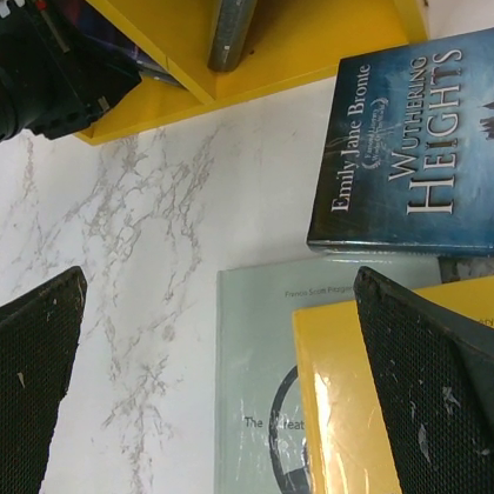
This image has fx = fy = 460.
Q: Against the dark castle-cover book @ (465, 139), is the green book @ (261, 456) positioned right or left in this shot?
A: left
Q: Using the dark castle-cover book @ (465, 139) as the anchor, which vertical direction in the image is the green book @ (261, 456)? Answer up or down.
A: down
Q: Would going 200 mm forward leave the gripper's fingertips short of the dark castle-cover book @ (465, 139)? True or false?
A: false
